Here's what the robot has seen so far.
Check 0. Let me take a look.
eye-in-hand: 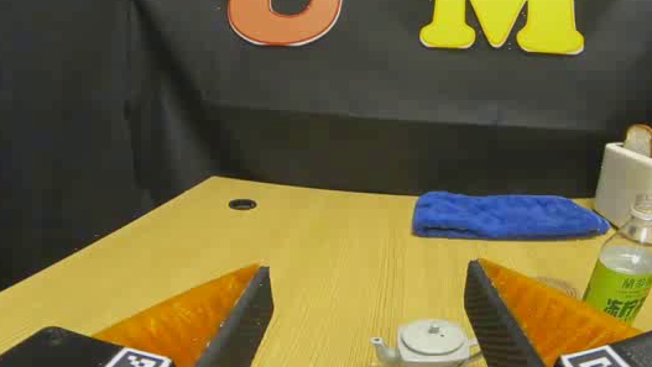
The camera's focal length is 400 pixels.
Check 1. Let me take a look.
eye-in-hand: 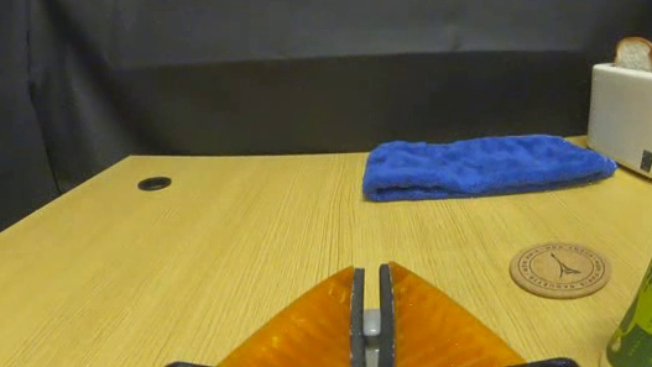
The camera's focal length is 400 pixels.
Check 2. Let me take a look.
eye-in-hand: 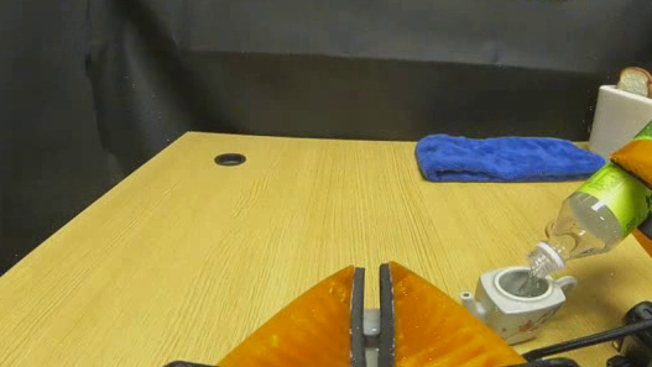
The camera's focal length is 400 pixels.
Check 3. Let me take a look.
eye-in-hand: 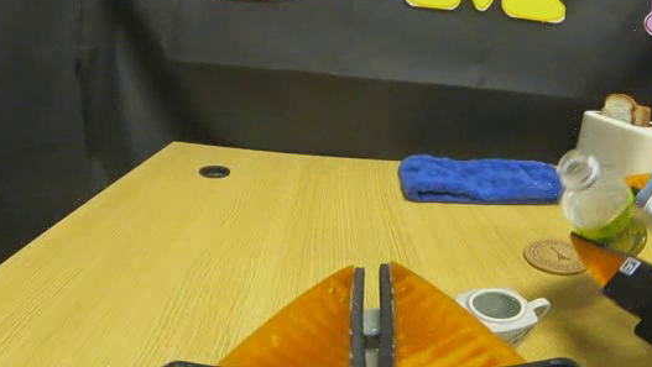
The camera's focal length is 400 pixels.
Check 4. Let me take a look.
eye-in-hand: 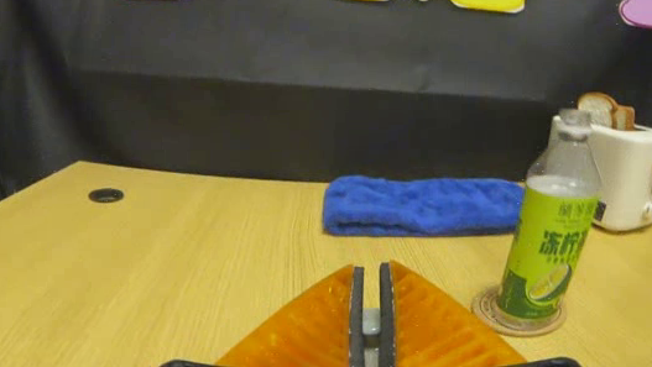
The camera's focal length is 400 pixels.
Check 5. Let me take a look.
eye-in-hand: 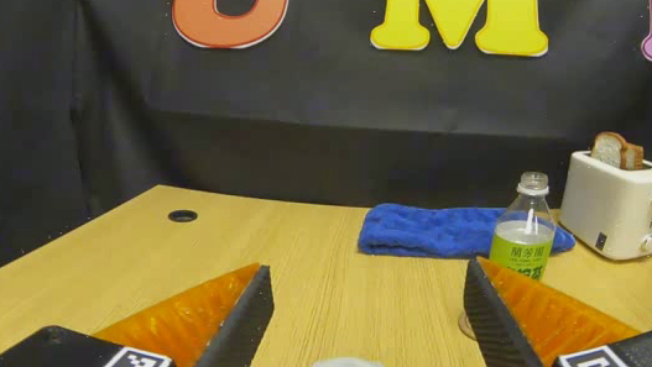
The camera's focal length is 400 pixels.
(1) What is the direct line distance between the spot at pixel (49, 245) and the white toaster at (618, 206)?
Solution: 32.1 inches
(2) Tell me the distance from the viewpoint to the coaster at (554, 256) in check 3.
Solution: 16.4 inches
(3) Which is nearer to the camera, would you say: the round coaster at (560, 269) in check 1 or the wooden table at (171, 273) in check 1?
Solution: the round coaster
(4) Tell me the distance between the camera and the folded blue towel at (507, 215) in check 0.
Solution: 23.8 inches
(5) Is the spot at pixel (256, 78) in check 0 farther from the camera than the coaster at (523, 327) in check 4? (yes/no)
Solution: yes
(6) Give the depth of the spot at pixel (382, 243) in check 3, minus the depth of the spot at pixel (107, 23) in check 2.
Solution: -7.5 inches
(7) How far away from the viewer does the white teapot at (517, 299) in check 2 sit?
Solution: 9.6 inches
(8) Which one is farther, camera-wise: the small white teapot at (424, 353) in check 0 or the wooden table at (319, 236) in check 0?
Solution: the wooden table
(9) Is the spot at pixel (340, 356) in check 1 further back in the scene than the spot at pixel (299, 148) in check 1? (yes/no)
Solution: no
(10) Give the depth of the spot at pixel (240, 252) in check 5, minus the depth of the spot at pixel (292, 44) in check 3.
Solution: -4.7 inches
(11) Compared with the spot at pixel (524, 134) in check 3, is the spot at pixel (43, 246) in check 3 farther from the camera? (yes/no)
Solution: no
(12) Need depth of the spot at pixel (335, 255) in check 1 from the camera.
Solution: 14.1 inches
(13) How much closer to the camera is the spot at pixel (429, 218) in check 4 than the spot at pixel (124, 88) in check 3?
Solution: 10.0 inches
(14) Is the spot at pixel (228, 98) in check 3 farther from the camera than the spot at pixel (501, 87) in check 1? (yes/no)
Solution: yes
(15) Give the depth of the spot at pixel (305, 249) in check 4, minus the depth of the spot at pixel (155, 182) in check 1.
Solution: -5.1 inches
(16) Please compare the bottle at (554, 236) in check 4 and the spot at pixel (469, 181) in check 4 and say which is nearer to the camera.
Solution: the bottle at (554, 236) in check 4
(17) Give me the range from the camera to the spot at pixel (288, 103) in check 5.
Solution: 27.6 inches
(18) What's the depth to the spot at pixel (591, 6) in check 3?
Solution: 23.1 inches
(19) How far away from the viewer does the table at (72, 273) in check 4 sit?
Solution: 12.4 inches
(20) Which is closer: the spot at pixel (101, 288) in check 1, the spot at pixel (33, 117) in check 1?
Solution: the spot at pixel (101, 288) in check 1
